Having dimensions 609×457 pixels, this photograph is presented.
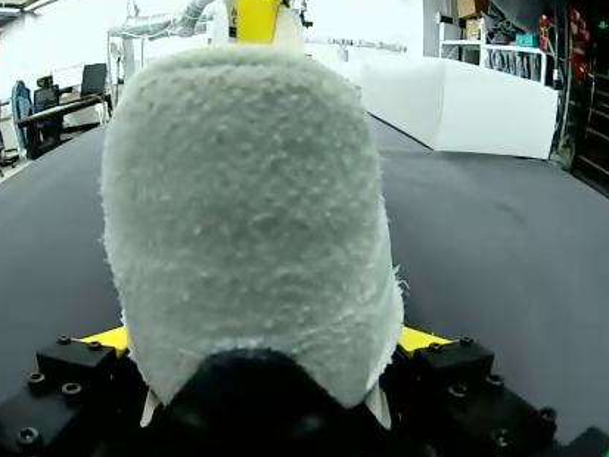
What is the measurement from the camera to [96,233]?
8.02 inches

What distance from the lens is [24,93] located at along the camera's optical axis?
66.99 inches

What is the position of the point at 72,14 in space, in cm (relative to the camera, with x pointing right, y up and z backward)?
(-357.2, 342.2, -297.2)

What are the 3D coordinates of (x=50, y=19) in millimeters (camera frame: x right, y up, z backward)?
(-4032, 3416, -2870)

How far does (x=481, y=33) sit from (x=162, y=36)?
3718 millimetres

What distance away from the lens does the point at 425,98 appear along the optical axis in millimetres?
435

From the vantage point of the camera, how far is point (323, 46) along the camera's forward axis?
11.557 ft

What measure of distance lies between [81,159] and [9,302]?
0.334m

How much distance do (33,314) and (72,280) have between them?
0.038 meters

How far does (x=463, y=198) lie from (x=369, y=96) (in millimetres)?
465

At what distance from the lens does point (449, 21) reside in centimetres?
372.3

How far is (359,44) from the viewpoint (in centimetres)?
350.7

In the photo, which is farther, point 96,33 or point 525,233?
point 96,33

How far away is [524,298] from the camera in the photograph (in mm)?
161

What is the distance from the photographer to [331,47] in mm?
3531

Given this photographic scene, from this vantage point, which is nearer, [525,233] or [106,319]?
[106,319]

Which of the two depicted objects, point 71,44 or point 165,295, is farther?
point 71,44

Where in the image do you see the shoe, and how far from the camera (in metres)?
(248, 204), 0.056 metres
